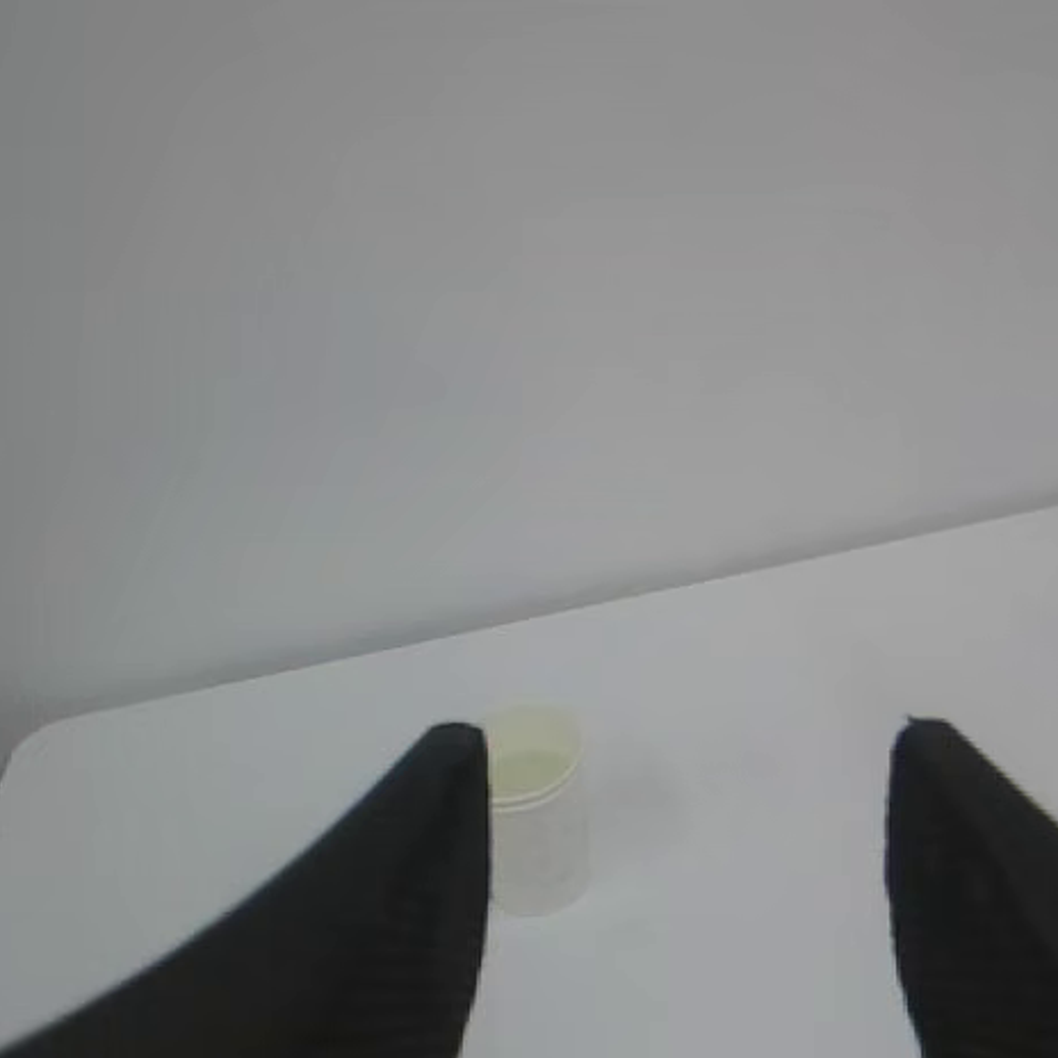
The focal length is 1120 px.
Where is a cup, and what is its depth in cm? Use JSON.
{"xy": [534, 742], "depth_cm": 59.5}
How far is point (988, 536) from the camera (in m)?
0.871
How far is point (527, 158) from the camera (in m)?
0.673
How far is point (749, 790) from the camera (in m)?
0.641
